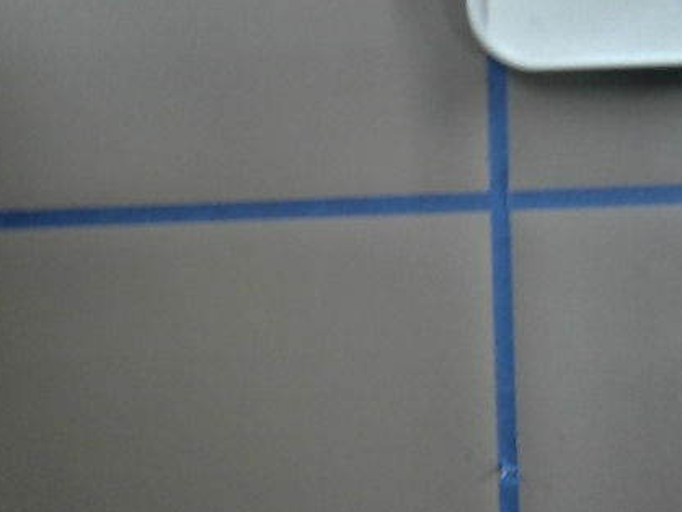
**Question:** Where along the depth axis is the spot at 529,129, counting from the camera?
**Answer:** 15.0 in.

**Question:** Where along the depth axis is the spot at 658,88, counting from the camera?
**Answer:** 14.8 in.

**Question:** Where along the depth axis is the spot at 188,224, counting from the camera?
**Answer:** 15.4 in.

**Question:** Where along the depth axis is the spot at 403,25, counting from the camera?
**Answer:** 15.1 in.

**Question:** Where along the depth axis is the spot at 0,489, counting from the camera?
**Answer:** 15.6 in.

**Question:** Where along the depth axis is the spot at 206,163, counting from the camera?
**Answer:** 15.3 in.

